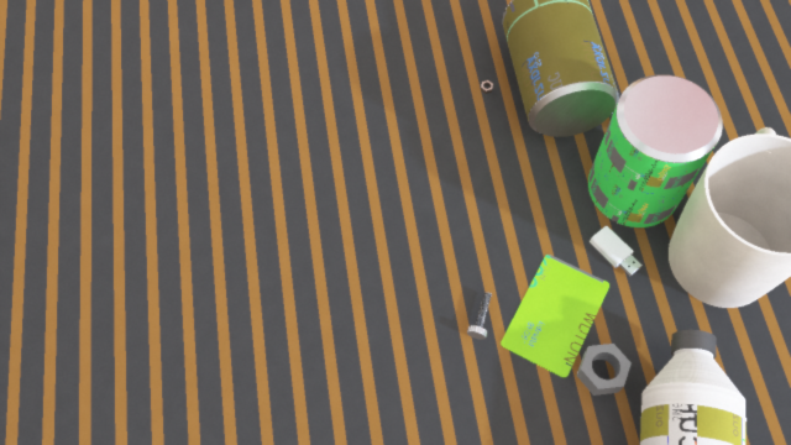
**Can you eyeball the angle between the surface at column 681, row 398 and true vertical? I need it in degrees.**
61

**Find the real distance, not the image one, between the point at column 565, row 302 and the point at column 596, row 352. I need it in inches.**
2

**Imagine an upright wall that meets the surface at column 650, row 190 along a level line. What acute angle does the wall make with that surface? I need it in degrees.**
0

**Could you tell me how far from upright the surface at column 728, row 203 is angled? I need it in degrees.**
5

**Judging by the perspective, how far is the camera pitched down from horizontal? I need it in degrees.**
63

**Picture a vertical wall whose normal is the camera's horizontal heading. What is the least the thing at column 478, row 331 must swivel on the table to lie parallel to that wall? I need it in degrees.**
73

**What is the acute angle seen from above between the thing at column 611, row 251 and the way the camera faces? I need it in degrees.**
39

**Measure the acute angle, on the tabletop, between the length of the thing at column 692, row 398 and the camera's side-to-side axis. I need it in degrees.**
80

